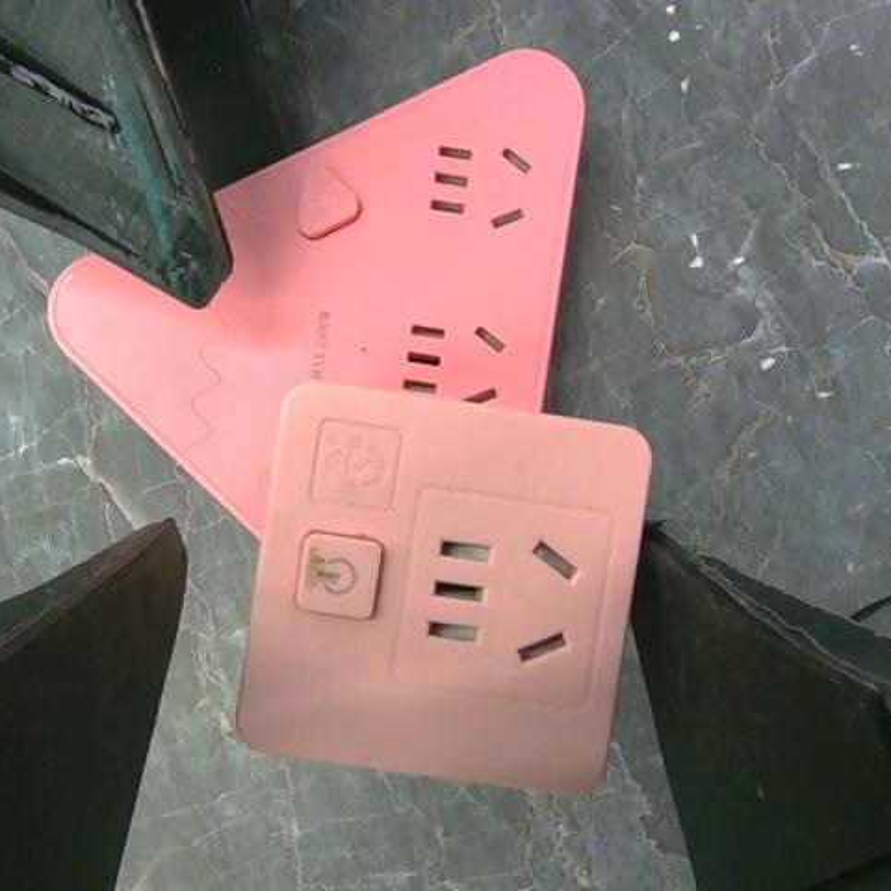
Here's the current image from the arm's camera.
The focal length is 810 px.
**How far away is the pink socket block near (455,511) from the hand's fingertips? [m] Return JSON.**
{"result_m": 0.027}

